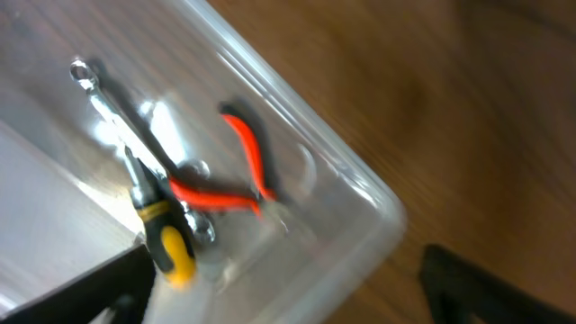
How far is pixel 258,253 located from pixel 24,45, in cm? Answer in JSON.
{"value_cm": 25}
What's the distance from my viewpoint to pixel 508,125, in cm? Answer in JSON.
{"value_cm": 25}
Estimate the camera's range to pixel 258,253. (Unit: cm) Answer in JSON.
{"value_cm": 26}
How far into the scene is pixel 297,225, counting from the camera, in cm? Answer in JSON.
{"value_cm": 26}
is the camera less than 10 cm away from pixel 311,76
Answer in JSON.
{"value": false}
